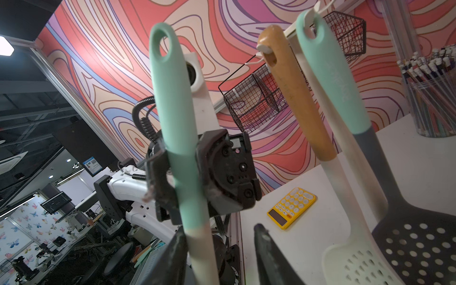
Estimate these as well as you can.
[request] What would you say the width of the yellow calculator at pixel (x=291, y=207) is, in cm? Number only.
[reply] 7.4
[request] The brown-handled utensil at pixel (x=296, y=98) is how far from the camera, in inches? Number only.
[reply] 5.4
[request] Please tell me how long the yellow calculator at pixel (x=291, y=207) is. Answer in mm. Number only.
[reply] 140
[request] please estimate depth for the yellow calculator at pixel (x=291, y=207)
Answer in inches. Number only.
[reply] 19.3
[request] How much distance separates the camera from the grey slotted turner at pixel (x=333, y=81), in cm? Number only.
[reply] 12.0
